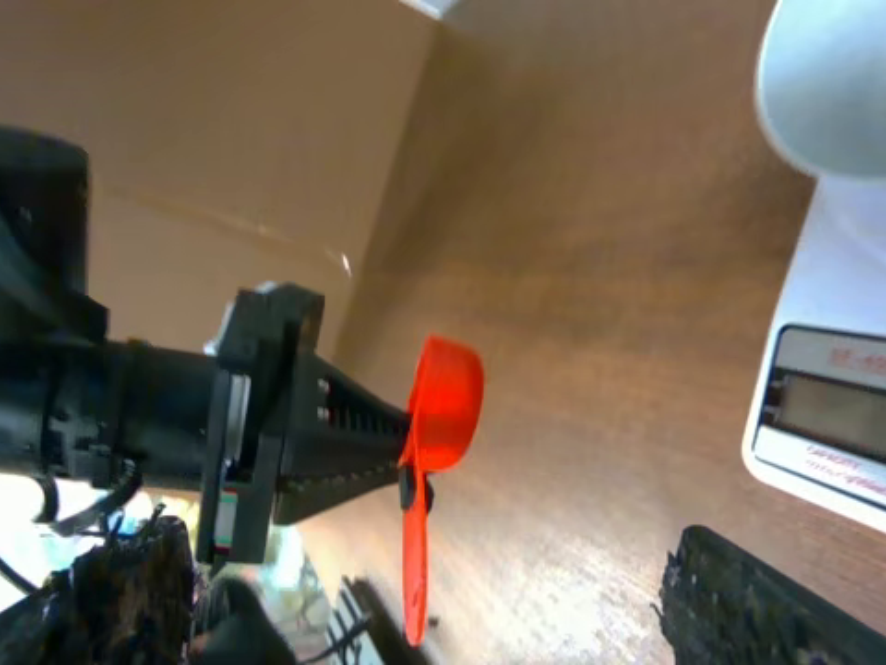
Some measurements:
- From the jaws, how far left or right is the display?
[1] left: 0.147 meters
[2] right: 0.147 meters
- [2]
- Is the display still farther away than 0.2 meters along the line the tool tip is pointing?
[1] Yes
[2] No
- [2]
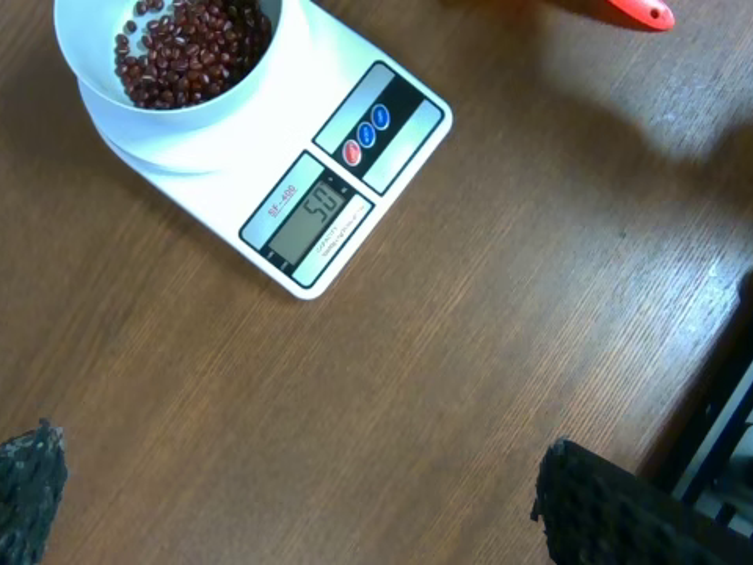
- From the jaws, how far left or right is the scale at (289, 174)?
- left: 0.012 meters
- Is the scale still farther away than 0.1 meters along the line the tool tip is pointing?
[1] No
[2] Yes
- [2]
